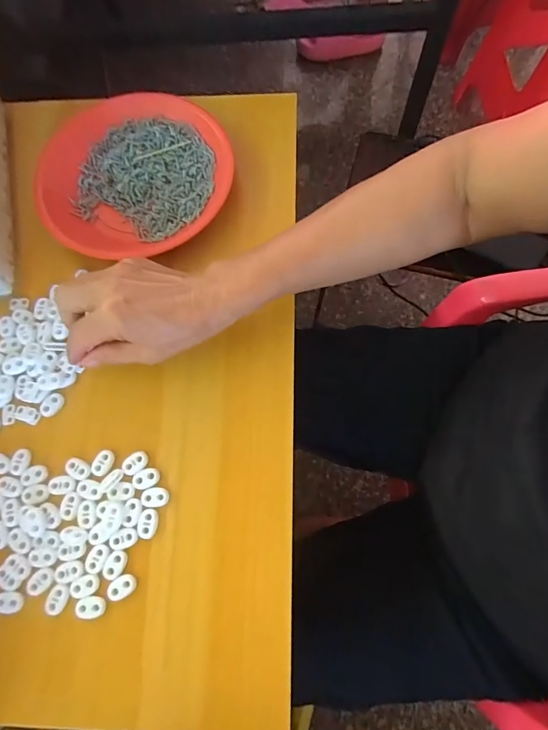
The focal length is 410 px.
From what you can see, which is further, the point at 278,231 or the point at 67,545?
the point at 278,231

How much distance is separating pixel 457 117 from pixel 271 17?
0.728m

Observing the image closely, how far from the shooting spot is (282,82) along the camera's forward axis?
1191 mm

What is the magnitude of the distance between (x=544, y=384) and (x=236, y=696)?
0.307 meters

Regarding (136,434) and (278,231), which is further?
(278,231)

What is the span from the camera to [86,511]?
33.8 centimetres

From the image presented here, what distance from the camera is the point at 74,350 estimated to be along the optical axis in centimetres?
34.6

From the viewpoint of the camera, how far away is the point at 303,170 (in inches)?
41.72

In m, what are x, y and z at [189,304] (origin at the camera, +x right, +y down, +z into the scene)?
(-0.065, -0.047, 0.322)

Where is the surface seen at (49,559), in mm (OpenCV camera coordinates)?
(-179, 155, 328)

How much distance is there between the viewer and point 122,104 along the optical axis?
0.440 meters

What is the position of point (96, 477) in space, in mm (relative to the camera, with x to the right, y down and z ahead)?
(-149, 95, 346)

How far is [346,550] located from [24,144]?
0.578 m

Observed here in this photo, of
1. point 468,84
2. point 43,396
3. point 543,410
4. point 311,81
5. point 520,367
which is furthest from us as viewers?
point 311,81

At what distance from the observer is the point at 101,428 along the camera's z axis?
35.9 cm

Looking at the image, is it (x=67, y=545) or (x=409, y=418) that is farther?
(x=409, y=418)

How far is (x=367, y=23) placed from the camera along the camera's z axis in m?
0.581

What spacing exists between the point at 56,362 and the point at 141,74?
1.113 m

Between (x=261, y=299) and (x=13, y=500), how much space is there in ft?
0.872

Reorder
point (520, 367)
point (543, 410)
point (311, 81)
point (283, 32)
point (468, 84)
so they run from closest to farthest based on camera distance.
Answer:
point (543, 410) → point (520, 367) → point (283, 32) → point (468, 84) → point (311, 81)

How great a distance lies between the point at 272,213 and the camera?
1.461 ft

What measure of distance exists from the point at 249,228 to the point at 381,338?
0.617 feet

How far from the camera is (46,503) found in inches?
13.45
